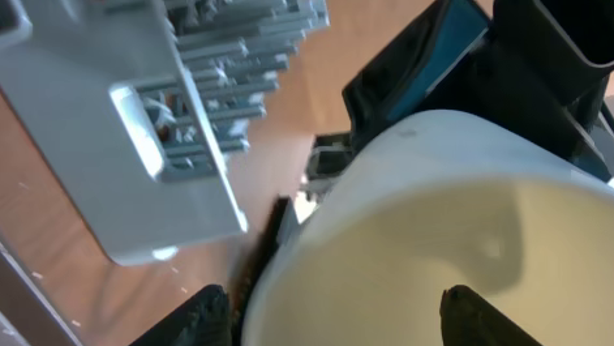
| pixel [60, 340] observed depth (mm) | 247 |
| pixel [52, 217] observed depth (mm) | 260 |
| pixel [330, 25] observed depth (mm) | 838 |
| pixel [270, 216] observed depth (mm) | 618 |
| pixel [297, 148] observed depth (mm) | 799 |
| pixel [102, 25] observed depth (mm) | 209 |
